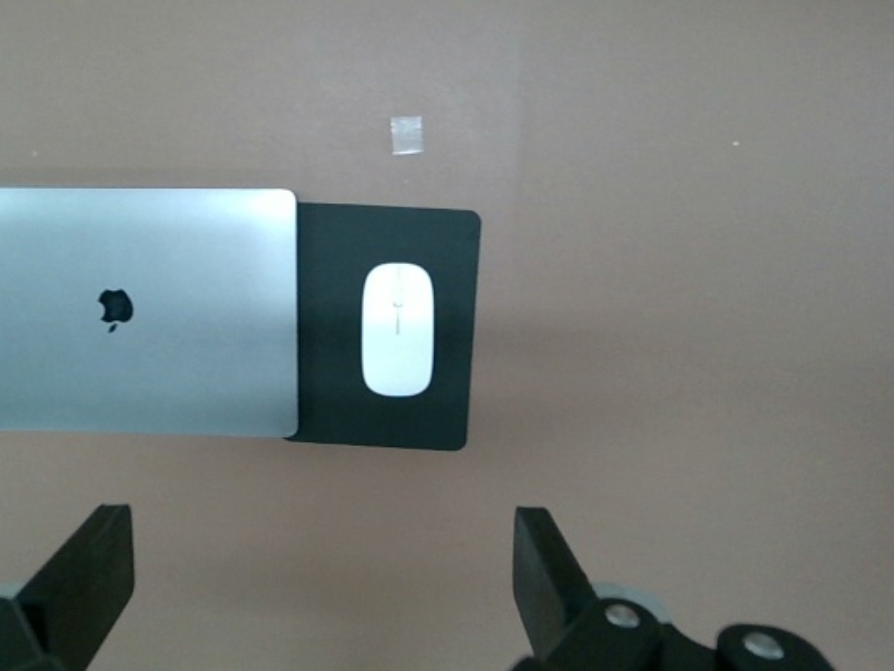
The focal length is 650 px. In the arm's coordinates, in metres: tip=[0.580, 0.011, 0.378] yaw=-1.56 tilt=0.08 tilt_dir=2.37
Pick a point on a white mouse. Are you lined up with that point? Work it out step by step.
White mouse: pixel (399, 291)
Going straight down, the gripper lands at: (379, 286)
Gap right in the picture ~ 0.016 m
Gap up in the picture ~ -0.004 m
Picture right, in the arm's axes = (cos(yaw), sin(yaw)) = (cos(-1.56), sin(-1.56)) = (0.011, -1.000)
Picture up, in the arm's axes = (-sin(yaw), cos(yaw)) = (1.000, 0.011)
Move = gap right * picture right + gap up * picture up = 0.016 * (0.011, -1.000) + (-0.004) * (1.000, 0.011) = (-0.004, -0.016) m
Goal = tip + move = (0.580, 0.011) + (-0.004, -0.016) = (0.576, -0.005) m
Length of the move = sqrt((-0.004)**2 + (-0.016)**2) = 0.016 m
Lined up (within 0.02 m)? 0.016 < 0.02, so yes
